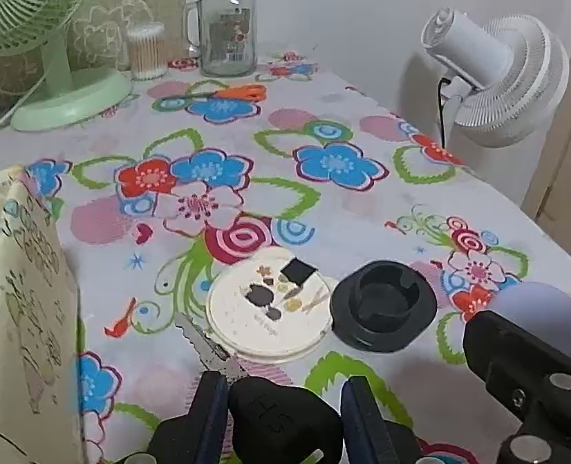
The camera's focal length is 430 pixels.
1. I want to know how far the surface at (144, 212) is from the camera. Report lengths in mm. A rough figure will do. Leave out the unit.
317
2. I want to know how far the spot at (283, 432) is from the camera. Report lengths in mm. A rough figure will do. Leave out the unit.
105
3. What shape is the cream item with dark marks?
It is round and flat, like a disc.
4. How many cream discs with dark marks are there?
There is one cream disc with dark marks.
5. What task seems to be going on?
The gripper seems to be reaching for items on a flower-patterned surface.
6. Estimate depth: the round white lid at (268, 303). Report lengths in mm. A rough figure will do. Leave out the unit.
237
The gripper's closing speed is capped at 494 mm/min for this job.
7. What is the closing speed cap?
The closing speed is capped at 494 mm/min.
